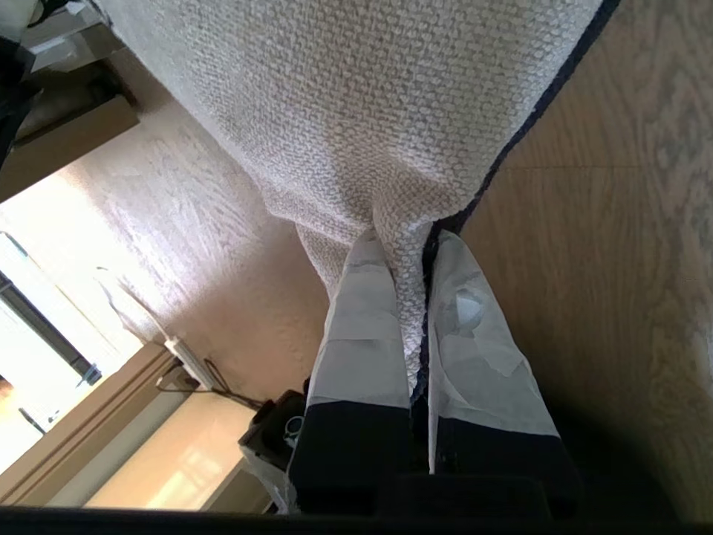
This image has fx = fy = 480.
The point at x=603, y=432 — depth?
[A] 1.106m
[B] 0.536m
B
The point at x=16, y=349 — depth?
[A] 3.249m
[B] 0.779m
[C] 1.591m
A
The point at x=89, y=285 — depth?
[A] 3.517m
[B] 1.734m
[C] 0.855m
B
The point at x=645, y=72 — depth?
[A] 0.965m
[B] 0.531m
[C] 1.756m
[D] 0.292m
D
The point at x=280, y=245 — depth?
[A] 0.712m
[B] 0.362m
A
